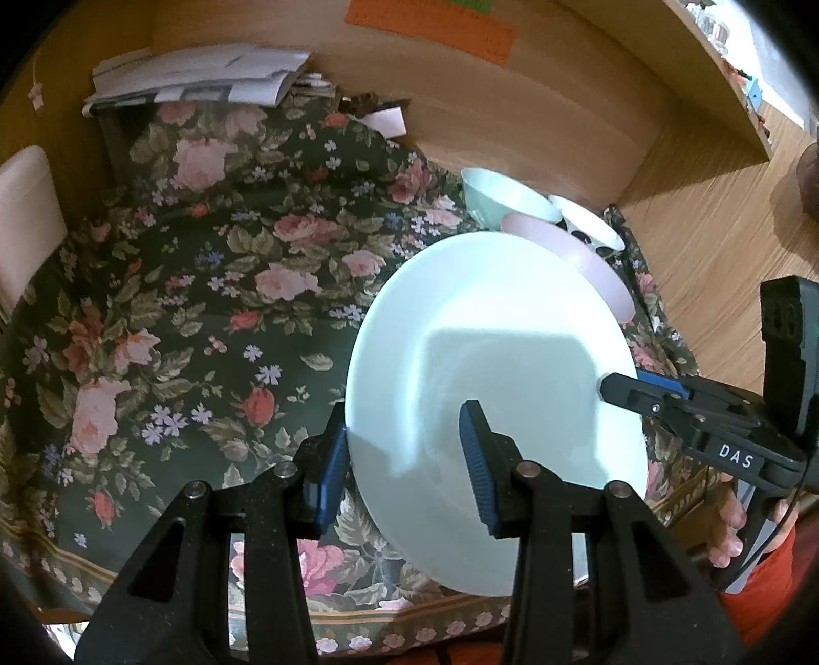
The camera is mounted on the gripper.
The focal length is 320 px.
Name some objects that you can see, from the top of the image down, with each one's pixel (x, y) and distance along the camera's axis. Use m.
1. mint green bowl: [471, 186]; 0.338 m
2. white bowl: [582, 223]; 0.460 m
3. pale pink bowl: [598, 272]; 0.304 m

